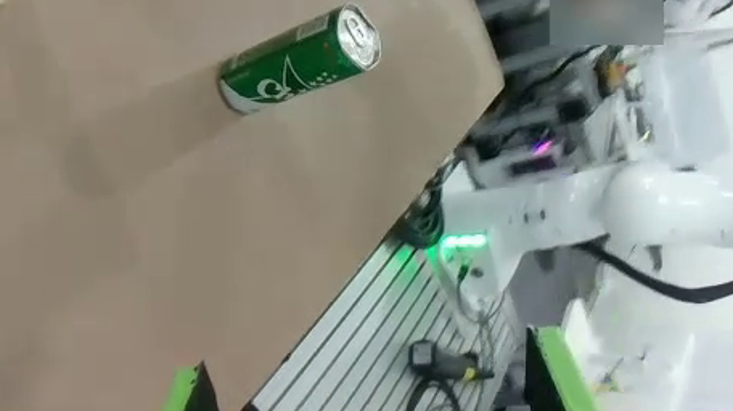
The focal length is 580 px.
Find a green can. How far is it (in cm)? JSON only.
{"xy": [338, 45], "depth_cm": 40.4}
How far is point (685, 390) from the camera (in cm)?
106.6
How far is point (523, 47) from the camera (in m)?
2.656
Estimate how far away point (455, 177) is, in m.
1.037
